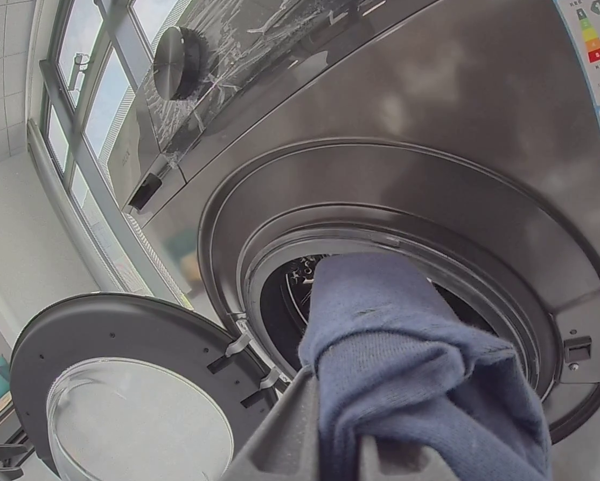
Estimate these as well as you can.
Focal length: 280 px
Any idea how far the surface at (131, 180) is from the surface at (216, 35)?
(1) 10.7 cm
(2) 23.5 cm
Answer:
2
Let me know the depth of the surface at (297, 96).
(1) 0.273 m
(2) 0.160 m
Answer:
2
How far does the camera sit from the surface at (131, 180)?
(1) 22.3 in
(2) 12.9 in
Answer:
2
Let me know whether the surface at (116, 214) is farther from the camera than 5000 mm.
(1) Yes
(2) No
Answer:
2
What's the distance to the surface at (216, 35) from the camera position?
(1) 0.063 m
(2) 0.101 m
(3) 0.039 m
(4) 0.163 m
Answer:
4
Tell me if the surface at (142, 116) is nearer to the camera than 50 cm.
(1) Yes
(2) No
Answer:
1
